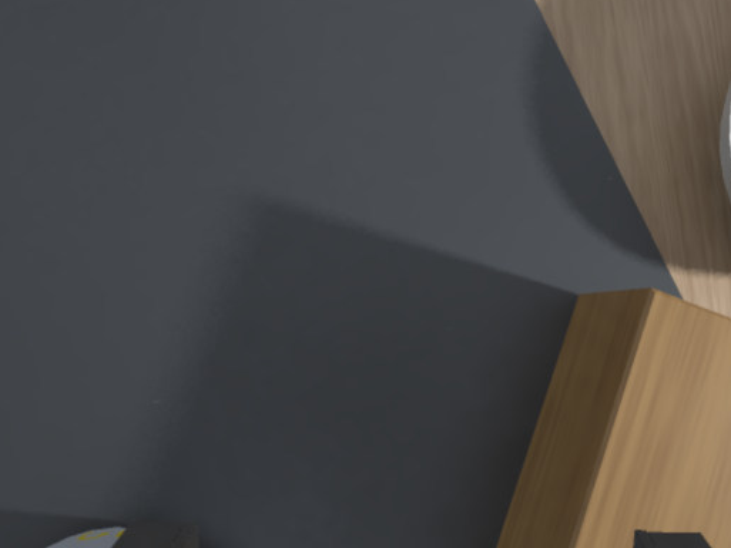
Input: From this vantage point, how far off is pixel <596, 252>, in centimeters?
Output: 21.0 cm
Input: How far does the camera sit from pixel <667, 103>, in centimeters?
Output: 21.7 cm
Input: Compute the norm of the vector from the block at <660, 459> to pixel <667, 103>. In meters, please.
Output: 0.125 m
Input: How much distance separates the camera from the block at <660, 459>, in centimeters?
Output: 15.5 cm
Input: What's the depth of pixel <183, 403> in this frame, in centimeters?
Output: 20.1 cm
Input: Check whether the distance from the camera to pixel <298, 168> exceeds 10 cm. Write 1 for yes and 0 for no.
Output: 1
